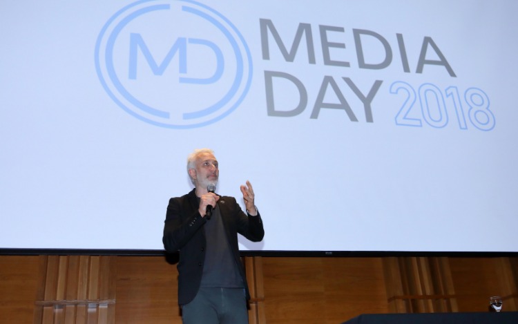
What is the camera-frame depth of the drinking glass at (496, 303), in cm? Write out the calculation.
Edges: (496, 296), (496, 312)
True size across the line of sight ≈ 7.5 cm
Apparent size = 312 - 296 = 16 px
Focal length ≈ 610 px
Depth = focal length * true size / apparent size = 610 * 7.5 / 16 = 285.9 cm
